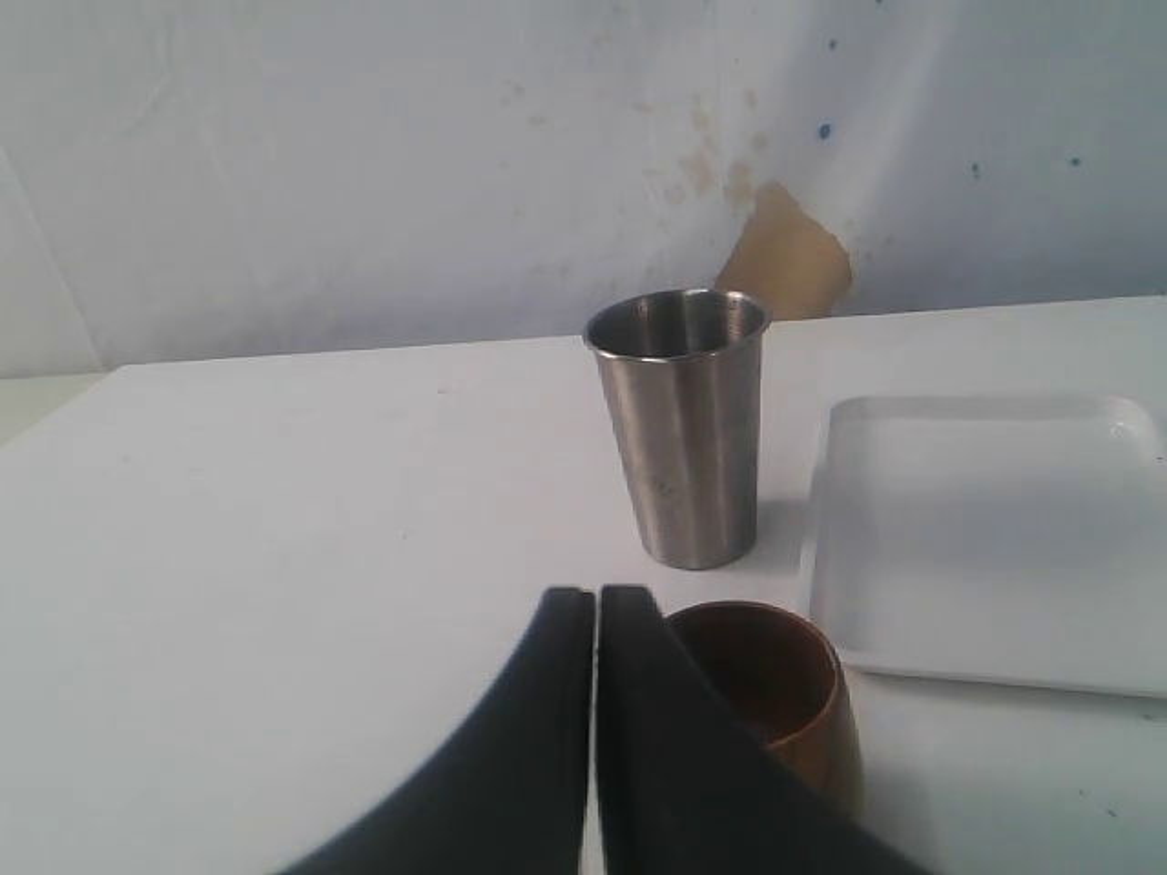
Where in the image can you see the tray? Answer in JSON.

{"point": [994, 536]}

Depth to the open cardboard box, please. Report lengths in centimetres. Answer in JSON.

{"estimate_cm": null}

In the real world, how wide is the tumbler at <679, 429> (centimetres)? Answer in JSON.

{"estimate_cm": 6.6}

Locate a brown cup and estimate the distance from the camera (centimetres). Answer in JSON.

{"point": [775, 693], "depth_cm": 29.4}

